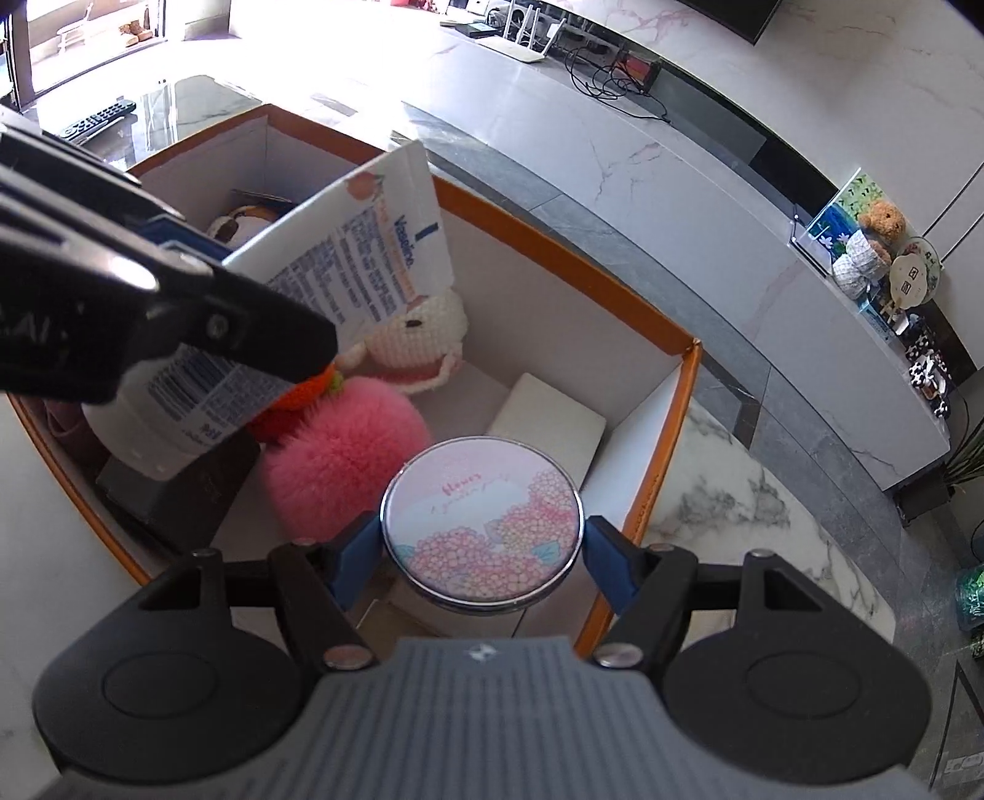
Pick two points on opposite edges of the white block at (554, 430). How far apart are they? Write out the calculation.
True size ~ 5.9 cm
Edges: (505, 401), (594, 454)
Size in the image = sqrt((594 - 505)**2 + (454 - 401)**2) = 104 px
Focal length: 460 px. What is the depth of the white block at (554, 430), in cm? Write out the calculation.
Depth = focal length * true size / size in the image = 460 * 5.9 / 104 = 26.1 cm
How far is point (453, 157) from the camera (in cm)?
118.9
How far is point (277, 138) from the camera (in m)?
0.231
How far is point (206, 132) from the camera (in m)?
0.190
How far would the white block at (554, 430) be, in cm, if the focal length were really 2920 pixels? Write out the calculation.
Depth = focal length * true size / size in the image = 2920 * 5.9 / 104 = 165.7 cm
